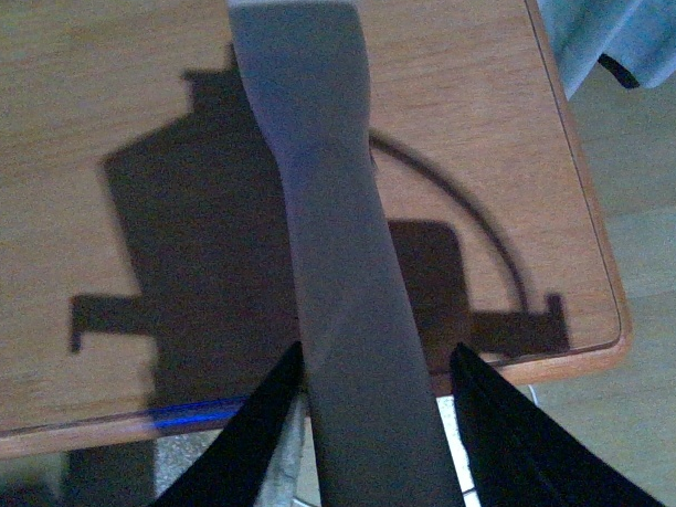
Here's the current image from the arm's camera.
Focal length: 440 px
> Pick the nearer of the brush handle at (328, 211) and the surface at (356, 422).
Going with the surface at (356, 422).
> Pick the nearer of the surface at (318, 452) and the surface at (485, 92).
Going with the surface at (318, 452).
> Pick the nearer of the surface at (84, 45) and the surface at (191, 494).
Going with the surface at (191, 494).
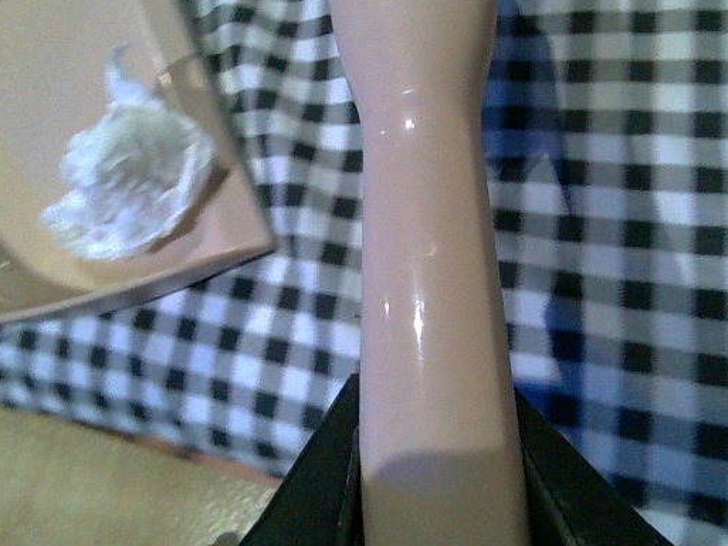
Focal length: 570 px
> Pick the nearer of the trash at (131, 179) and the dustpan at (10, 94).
Going with the trash.
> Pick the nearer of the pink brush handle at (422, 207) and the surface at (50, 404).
Going with the pink brush handle at (422, 207).
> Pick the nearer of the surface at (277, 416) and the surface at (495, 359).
Going with the surface at (495, 359).
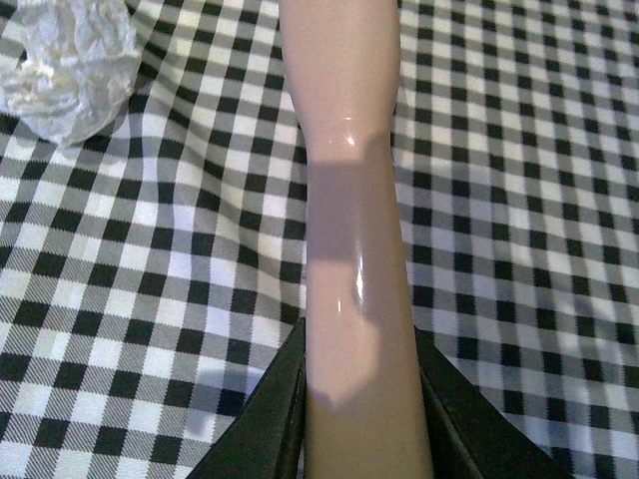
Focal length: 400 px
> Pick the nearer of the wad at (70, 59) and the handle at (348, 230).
Going with the handle.
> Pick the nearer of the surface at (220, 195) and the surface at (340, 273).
Going with the surface at (340, 273).
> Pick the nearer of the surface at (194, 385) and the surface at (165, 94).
Going with the surface at (194, 385).
